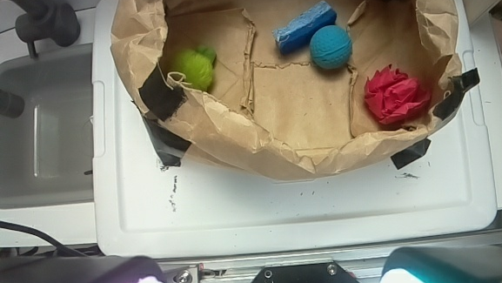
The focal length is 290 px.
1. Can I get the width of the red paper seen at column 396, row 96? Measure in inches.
2.2 inches
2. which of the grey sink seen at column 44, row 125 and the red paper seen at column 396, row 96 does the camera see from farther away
the grey sink
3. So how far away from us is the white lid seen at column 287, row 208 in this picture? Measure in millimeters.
289 millimeters
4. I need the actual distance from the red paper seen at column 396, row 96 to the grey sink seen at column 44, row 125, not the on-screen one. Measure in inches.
15.3 inches
